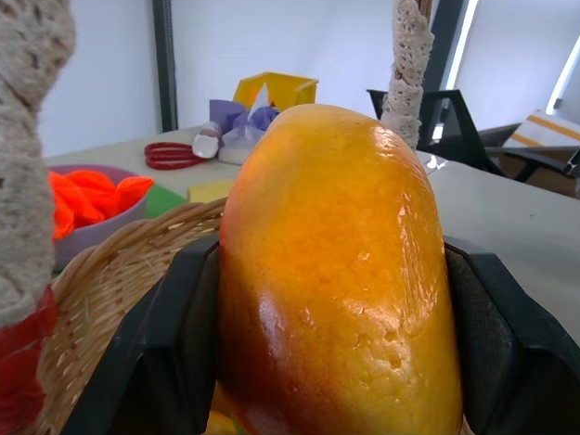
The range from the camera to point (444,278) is 3.0 inches.
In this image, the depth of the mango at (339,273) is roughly 2.7 inches.
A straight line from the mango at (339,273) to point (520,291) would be 1.3 inches long.
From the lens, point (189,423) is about 2.5 inches away.
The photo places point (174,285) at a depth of 2.7 inches.
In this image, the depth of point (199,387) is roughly 2.6 inches.
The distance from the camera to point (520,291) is 2.6 inches.
